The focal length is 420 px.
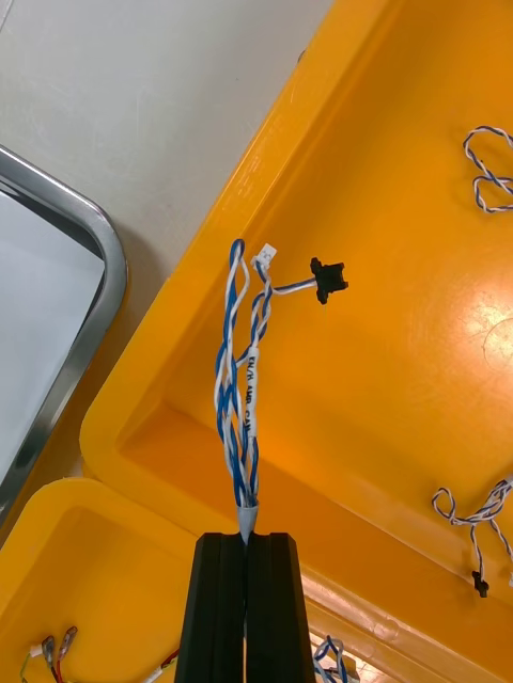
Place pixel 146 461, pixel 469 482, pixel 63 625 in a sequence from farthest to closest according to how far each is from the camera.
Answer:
pixel 63 625 > pixel 469 482 > pixel 146 461

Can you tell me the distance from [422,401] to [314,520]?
0.090m

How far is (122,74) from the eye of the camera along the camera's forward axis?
212mm

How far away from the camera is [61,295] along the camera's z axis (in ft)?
0.750

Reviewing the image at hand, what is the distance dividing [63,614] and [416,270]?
12.28 inches

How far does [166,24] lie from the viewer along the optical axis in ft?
0.678

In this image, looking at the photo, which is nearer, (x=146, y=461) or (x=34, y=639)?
(x=146, y=461)

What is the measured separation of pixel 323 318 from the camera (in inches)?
9.16

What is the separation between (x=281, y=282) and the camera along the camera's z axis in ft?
0.753

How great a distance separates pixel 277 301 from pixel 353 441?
94 millimetres

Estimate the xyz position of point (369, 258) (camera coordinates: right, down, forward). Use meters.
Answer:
(0.065, -0.044, 0.225)

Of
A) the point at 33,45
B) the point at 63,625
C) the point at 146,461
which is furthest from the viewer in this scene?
the point at 63,625

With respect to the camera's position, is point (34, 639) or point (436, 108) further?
point (34, 639)

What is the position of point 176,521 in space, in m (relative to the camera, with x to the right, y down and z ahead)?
(-0.032, 0.081, 0.189)

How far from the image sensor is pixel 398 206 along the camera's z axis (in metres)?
0.219

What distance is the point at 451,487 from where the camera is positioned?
9.88 inches

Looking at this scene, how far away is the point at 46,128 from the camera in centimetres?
21.9

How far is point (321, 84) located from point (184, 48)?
0.099m

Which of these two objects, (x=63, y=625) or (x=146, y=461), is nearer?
(x=146, y=461)

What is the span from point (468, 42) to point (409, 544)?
0.279 metres

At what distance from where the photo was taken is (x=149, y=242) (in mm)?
231

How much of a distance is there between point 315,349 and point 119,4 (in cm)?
20.2

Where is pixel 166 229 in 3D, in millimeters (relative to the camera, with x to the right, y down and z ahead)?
(-44, -60, 229)
